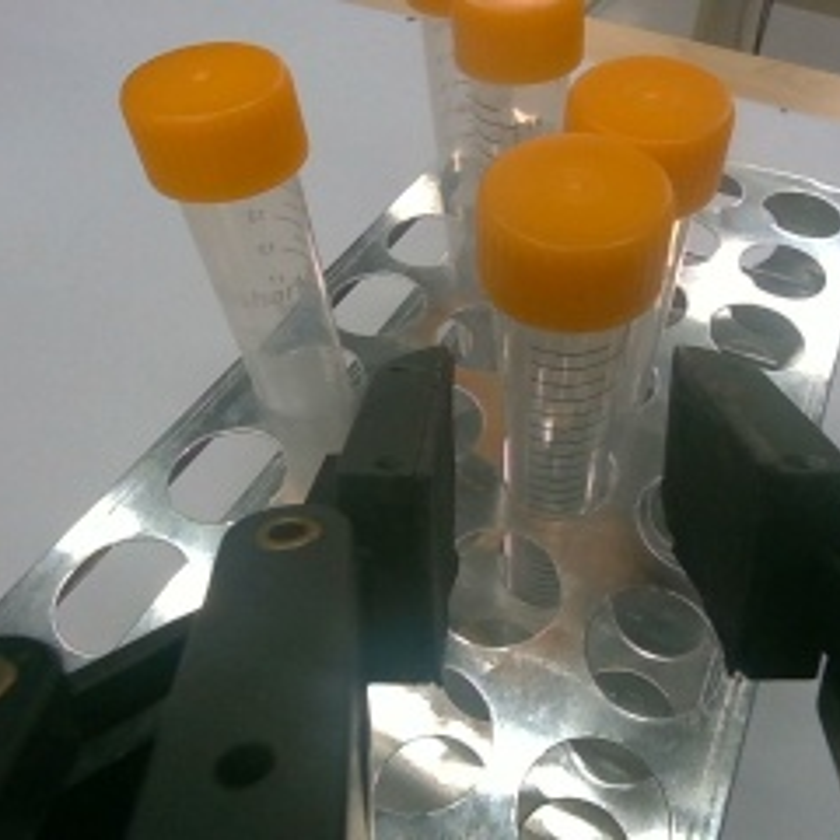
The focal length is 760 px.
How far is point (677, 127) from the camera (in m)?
0.09
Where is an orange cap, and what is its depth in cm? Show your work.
Pixel: (211, 106)
Opposite edges: (139, 147), (295, 95)
Apparent span = sqrt((295 - 139)^2 + (147 - 95)^2) = 164 px
Real span ≈ 1.9 cm
Depth = focal length * real span / apparent span = 760 * 1.9 / 164 = 8.8 cm
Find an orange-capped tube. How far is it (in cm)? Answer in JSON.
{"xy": [575, 194], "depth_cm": 7.7}
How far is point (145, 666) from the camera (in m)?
0.07
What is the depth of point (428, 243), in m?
0.16
